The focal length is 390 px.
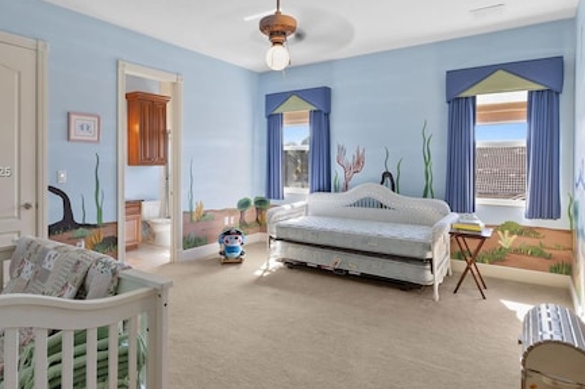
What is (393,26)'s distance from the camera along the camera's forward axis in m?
3.92

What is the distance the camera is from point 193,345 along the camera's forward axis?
261 cm

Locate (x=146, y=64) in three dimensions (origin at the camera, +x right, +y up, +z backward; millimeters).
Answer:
(-1616, 1443, -4152)

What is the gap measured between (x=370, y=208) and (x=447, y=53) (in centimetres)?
195

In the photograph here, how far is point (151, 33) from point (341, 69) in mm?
2399

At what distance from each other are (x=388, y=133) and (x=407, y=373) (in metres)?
3.07

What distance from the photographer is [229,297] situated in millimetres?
3514

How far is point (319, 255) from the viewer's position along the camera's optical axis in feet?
14.0

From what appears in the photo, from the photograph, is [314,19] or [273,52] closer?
[273,52]

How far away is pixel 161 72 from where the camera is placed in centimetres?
433

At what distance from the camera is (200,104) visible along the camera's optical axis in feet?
15.9

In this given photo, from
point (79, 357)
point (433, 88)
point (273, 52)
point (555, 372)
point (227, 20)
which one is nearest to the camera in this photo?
point (79, 357)

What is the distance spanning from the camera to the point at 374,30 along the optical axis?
13.2ft

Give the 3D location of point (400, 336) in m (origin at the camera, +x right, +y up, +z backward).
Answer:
(0.74, -0.98, -2.83)

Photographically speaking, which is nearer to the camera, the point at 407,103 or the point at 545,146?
the point at 545,146

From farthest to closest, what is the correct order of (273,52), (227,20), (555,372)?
(227,20) > (273,52) > (555,372)

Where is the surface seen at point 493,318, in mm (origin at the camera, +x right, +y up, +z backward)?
(1552, -950, -3194)

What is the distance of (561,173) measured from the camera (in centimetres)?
390

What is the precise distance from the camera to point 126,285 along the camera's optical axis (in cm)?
144

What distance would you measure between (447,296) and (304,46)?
3.08m

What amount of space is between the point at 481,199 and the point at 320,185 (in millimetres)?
1909

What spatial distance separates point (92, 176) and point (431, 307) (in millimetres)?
3313

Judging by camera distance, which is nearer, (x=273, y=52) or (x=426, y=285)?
(x=273, y=52)
